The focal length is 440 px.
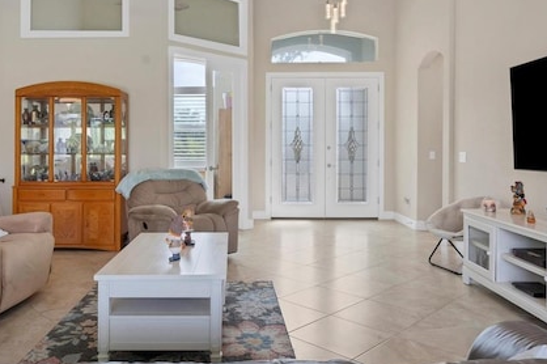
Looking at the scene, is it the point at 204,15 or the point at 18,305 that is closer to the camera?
the point at 18,305

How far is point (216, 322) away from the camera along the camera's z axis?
2.49 meters

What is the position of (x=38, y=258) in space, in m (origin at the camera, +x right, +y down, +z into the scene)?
(-1.83, 0.59, 3.33)

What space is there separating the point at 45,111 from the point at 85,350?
131 inches

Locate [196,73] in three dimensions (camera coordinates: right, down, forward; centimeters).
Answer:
(-103, -145, 570)

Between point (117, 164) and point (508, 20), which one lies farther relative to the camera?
point (117, 164)

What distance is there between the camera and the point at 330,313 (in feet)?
10.9

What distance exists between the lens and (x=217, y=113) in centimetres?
602

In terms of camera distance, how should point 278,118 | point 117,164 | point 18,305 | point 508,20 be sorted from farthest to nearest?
1. point 278,118
2. point 117,164
3. point 508,20
4. point 18,305

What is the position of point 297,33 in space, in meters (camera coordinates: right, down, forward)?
(0.39, -2.40, 6.93)

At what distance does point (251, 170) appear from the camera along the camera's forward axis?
6.66 m

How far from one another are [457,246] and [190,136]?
3497mm

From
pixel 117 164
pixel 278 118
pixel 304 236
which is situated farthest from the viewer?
pixel 278 118

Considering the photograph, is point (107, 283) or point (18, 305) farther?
point (18, 305)

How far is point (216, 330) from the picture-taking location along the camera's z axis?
2.49 metres

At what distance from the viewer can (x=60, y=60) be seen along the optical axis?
16.6ft

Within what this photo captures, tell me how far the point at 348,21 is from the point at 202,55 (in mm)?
2718

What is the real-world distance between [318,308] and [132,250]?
1.45m

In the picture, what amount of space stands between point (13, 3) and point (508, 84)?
553cm

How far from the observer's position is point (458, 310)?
3.49 meters

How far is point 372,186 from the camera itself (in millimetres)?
7290

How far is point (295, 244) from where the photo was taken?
18.1 feet

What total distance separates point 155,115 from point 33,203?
1.71 m
